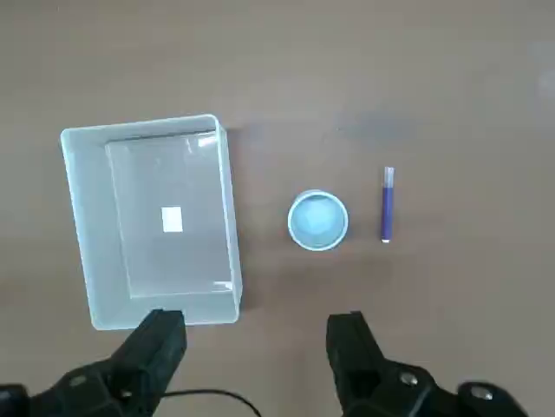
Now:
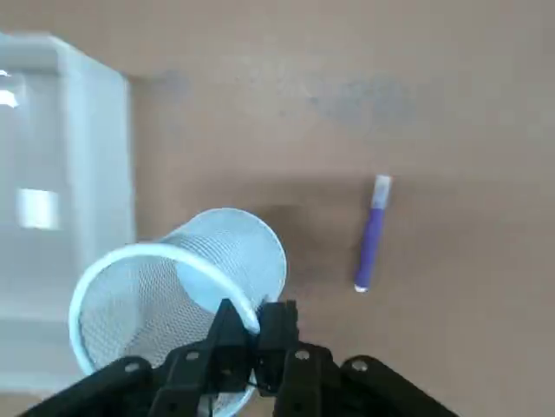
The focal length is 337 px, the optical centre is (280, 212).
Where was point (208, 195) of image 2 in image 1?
[282, 195]
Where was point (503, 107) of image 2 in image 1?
[451, 117]
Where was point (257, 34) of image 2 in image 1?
[302, 96]
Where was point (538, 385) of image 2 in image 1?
[510, 289]
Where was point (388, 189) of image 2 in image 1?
[393, 175]
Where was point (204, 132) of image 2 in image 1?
[276, 157]
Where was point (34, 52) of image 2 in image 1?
[188, 125]
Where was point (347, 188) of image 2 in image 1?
[367, 179]
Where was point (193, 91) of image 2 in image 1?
[267, 134]
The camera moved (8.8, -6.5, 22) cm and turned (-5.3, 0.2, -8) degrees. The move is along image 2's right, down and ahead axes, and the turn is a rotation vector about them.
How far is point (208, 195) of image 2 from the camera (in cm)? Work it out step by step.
Match in image 1: (282, 195)
Lens distortion: small
Without the rotation = (282, 195) rotated by (5.3, -0.2, 8) degrees = (285, 164)
Parallax in x = 285 - 208 = 77 px
Pixels from centre = 285 - 280 = 5 px
Depth = (focal length · move right - pixels from centre · move ahead) / parallax = (337 · 8.8 - 5 · 22) / 77 = (2965.6 - 110) / 77 = 2855.6 / 77 = 37.1 cm
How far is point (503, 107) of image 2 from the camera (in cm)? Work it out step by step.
Match in image 1: (451, 117)
Lens distortion: small
Without the rotation = (451, 117) rotated by (5.3, -0.2, 8) degrees = (468, 108)
Parallax in x = 468 - 503 = -35 px
Pixels from centre = 468 - 280 = 188 px
Depth = (focal length · move right - pixels from centre · move ahead) / parallax = (337 · 8.8 - 188 · 22) / (-35) = (2965.6 - 4136) / (-35) = -1170.4 / (-35) = 33.4 cm
